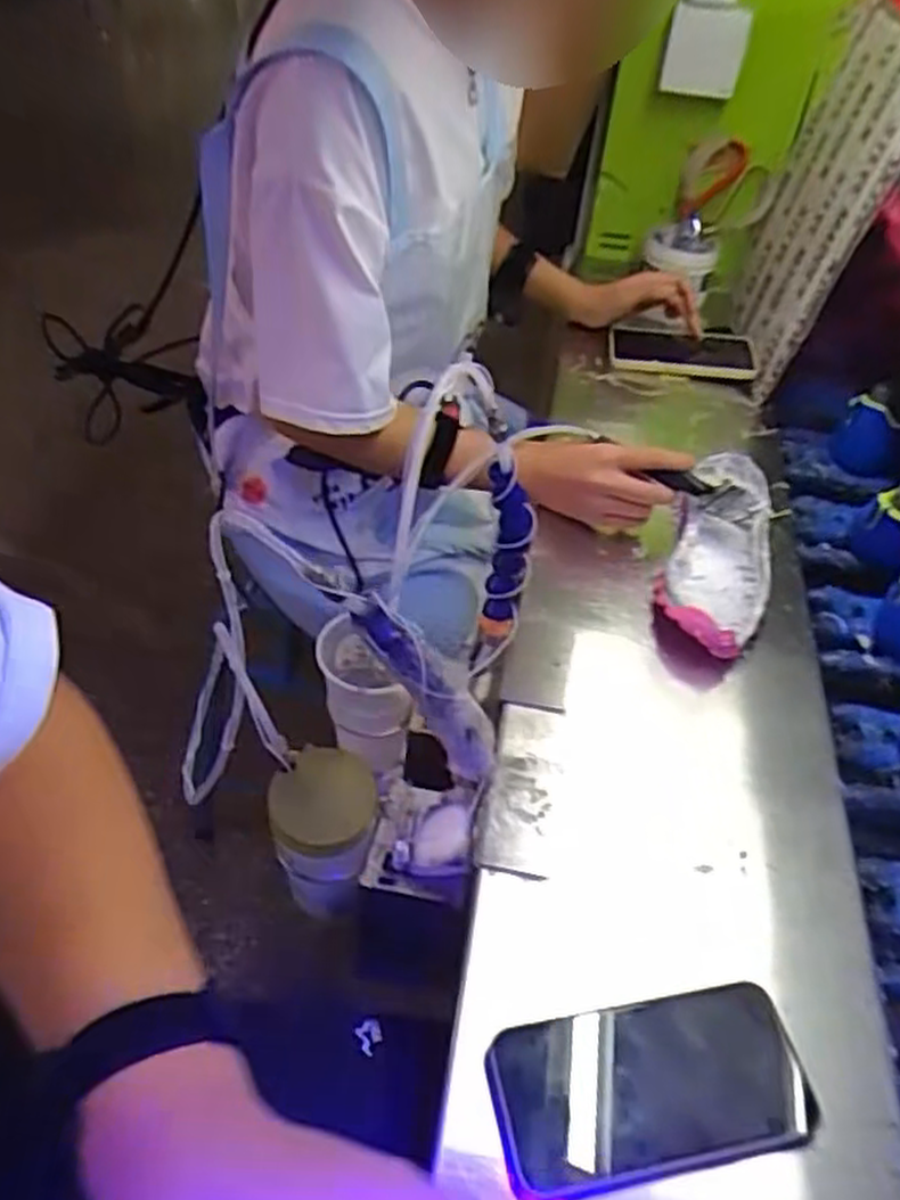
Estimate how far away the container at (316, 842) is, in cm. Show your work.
Edge pixels: (322, 747), (322, 917)
True size across the line of sight ≈ 12.3 cm
Size in the image = 917 - 747 = 170 px
Focal length ≈ 880 px
Depth = focal length × true size / size in the image = 880 × 12.3 / 170 = 63.7 cm
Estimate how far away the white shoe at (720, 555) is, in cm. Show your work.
Edge pixels: (753, 460), (694, 640)
True size across the line of sight ≈ 15.6 cm
Size in the image = √((753 - 694)² + (640 - 460)²) = 189 px
Depth = focal length × true size / size in the image = 880 × 15.6 / 189 = 72.6 cm
